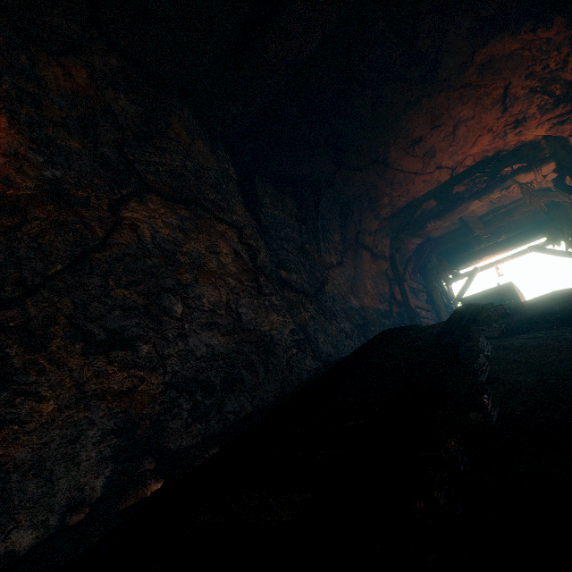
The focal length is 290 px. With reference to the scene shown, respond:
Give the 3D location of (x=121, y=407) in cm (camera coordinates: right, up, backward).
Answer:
(-177, -130, -307)

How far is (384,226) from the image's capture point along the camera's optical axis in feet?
27.3

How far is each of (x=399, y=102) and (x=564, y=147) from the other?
3.68m

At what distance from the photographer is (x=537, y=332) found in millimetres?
2047

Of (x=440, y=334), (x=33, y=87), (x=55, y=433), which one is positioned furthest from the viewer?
(x=33, y=87)

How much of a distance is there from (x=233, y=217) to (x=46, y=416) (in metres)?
3.48

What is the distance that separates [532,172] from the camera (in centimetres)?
625

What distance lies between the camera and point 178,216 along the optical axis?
13.5ft

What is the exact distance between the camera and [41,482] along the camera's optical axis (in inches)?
95.7

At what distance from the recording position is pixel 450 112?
5.50 meters

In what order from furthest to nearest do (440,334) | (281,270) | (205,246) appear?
(281,270) → (205,246) → (440,334)

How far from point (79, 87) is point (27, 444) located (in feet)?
12.5

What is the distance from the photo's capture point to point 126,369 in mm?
3191

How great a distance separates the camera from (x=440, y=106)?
5406 mm

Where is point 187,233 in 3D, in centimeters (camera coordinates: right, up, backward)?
(-143, 75, -413)

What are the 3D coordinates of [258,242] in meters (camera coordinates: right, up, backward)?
(-0.48, 0.76, -5.02)

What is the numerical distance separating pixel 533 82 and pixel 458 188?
9.40ft

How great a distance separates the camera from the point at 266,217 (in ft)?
19.6

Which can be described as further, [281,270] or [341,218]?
[341,218]

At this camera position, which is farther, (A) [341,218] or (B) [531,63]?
(A) [341,218]

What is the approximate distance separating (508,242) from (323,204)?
810 cm

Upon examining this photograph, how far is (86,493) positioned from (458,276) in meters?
15.2

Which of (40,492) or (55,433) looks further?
(55,433)
